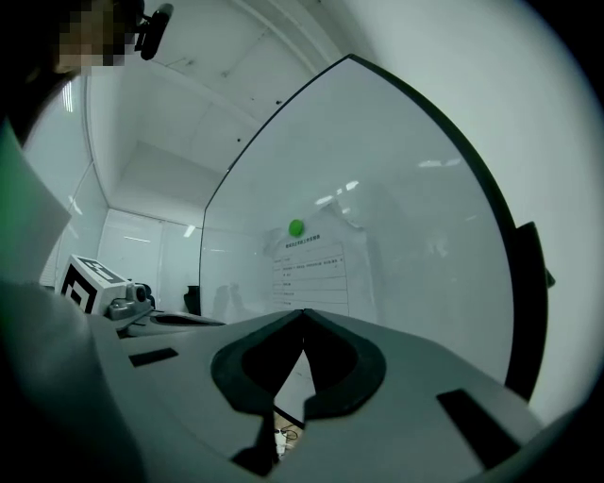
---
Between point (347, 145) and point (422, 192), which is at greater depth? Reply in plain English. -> Of point (347, 145) and point (422, 192), the one with the larger depth is point (347, 145).
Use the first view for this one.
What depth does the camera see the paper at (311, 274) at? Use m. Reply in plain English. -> Looking through the camera, the paper at (311, 274) is about 0.210 m away.
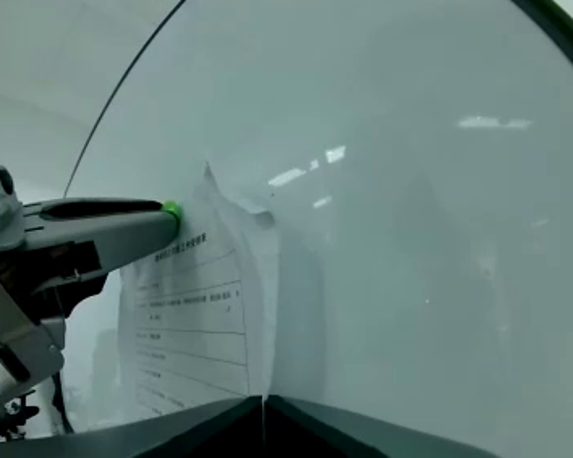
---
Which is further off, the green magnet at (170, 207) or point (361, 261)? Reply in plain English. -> In terms of distance to the camera, between the green magnet at (170, 207) and point (361, 261) the larger belongs to the green magnet at (170, 207).
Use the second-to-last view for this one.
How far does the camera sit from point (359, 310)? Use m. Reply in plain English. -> Point (359, 310) appears at a camera distance of 0.152 m.
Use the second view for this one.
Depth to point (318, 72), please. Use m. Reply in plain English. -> The z-distance from the camera to point (318, 72) is 0.136 m.
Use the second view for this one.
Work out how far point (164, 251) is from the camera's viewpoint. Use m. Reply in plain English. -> The distance from the camera to point (164, 251) is 0.186 m.
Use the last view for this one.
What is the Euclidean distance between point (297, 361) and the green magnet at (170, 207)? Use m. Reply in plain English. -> The green magnet at (170, 207) lies at a distance from point (297, 361) of about 0.145 m.
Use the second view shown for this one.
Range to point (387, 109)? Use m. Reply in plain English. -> From where the picture was taken, point (387, 109) is about 0.106 m away.
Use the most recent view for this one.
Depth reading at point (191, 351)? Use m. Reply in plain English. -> From the lens, point (191, 351) is about 0.137 m away.
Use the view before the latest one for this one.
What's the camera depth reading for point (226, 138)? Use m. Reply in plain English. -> The camera sees point (226, 138) at a depth of 2.111 m.
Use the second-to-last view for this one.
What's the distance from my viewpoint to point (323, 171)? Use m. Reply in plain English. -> The camera sees point (323, 171) at a depth of 0.229 m.
